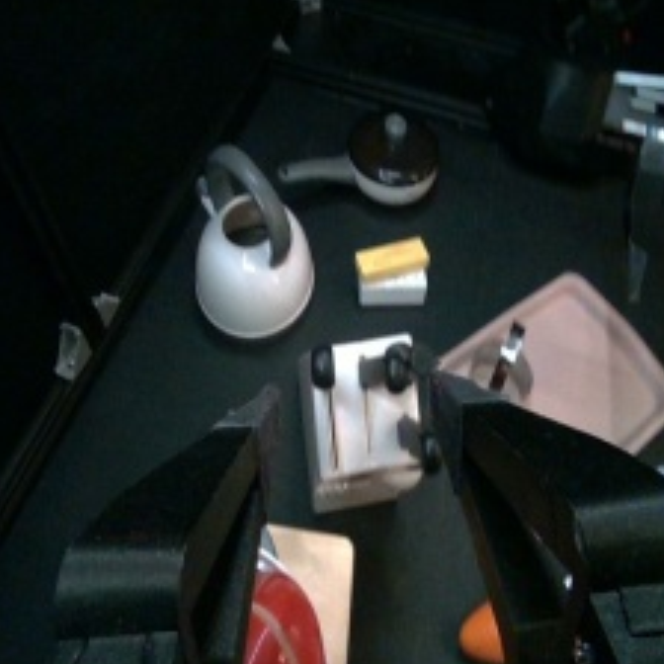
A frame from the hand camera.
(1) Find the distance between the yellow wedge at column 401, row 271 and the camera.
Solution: 18.8 in or so.
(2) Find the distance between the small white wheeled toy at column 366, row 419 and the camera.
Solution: 11.8 in or so.
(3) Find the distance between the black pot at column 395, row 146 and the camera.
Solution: 21.5 in or so.
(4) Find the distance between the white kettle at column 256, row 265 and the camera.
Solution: 16.9 in or so.
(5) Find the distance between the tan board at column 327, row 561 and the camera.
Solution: 10.4 in or so.
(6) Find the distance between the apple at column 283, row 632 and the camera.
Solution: 6.8 in or so.
